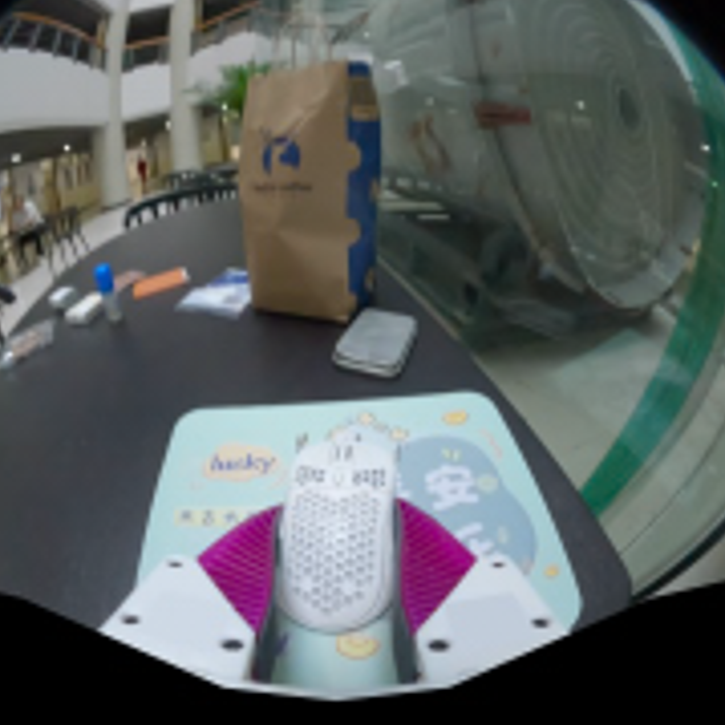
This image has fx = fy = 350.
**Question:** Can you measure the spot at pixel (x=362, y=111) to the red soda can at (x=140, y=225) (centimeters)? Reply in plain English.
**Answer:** I can't find the red soda can in this picture.

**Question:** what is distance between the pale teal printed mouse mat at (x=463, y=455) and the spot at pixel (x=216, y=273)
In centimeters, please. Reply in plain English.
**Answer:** 47.1 centimetres or so.

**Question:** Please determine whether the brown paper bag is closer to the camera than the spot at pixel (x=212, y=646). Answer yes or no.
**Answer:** No.

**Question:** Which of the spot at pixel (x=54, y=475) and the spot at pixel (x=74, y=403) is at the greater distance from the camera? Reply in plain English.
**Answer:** The spot at pixel (x=74, y=403), it's more distant.

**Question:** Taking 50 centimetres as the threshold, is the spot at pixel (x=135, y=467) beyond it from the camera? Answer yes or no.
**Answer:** No.

